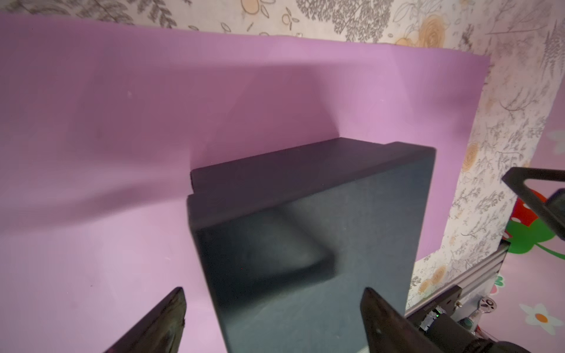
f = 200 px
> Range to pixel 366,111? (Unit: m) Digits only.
0.180
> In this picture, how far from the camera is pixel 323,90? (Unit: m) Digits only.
0.156
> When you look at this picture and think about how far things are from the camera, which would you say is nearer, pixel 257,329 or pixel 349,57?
pixel 257,329
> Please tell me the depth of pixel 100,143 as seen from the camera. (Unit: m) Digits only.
0.109
